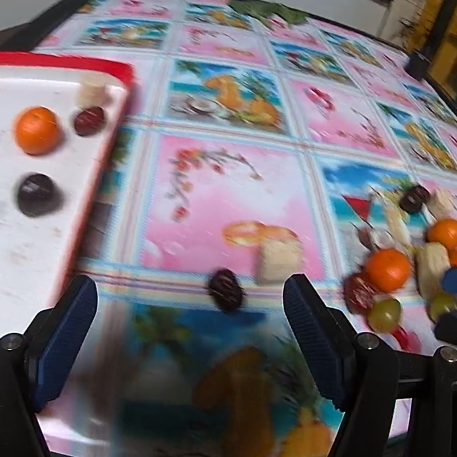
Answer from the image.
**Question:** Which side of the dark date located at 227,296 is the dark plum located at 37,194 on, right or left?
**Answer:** Left

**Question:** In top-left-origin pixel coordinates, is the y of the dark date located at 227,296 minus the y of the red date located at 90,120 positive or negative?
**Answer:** Positive

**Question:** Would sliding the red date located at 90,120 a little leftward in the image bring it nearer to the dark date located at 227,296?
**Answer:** No

